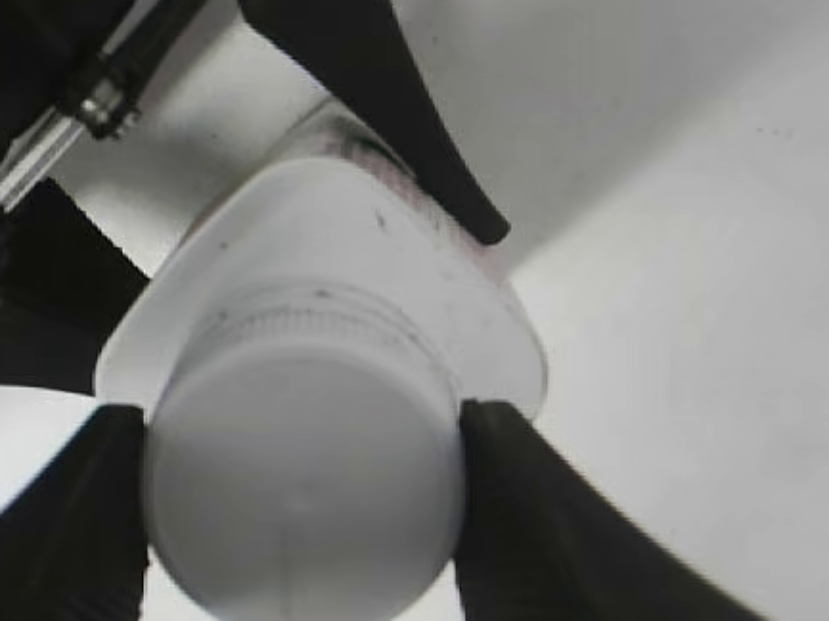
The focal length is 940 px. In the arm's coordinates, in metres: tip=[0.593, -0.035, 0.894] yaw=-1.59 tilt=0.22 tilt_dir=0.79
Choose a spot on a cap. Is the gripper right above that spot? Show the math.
Cap: pixel (295, 514)
Spot straight below the gripper: (306, 475)
Offset right in the picture ≈ 0.000 m
Offset up in the picture ≈ 0.002 m
Picture right, in the arm's axes = (cos(yaw), sin(yaw)) = (cos(-1.59), sin(-1.59)) = (-0.019, -1.000)
Picture up, in the arm's axes = (-sin(yaw), cos(yaw)) = (1.000, -0.019)
Move = offset right · picture right + offset up · picture up = 0.000 · (-0.019, -1.000) + 0.002 · (1.000, -0.019) = (0.002, 0.000) m
Goal = tip + move = (0.593, -0.035) + (0.002, 0.000) = (0.595, -0.035) m
Length of the move = √(0.002² + 0.000²) = 0.002 m
Lined up (within 0.02 m)? 0.002 < 0.02, so yes
